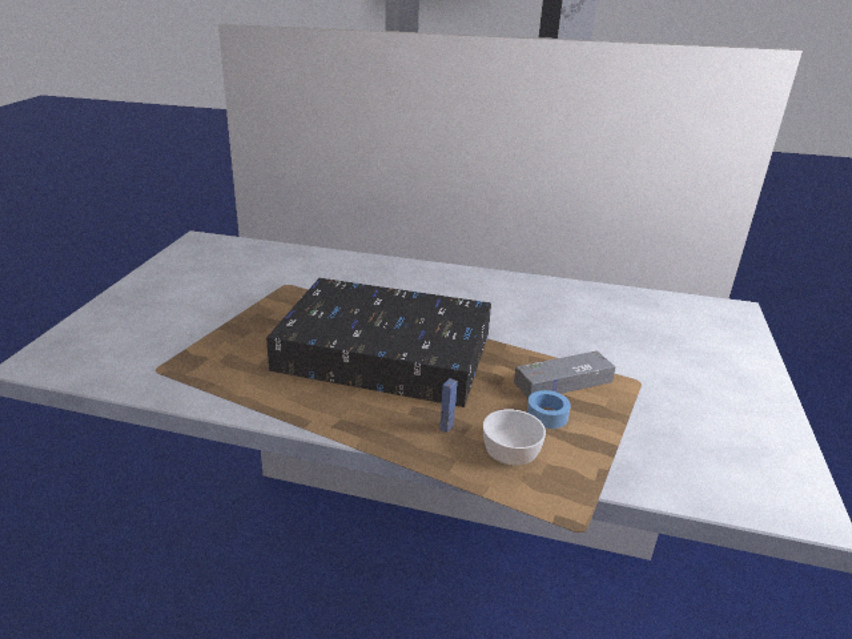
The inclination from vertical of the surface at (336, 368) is 0°.
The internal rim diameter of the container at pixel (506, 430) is 62mm.
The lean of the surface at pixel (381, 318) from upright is 90°.
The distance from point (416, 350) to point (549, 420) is 171mm.
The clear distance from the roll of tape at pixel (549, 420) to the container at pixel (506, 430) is 20mm.
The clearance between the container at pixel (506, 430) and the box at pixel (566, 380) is 60mm.
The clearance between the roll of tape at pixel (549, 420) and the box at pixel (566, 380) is 8mm.
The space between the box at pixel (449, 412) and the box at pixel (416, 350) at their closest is 34mm.
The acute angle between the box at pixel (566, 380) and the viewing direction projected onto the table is 66°.
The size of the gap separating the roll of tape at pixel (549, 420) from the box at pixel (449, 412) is 88mm.
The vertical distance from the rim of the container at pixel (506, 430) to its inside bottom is 23mm.
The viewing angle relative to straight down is 61°.
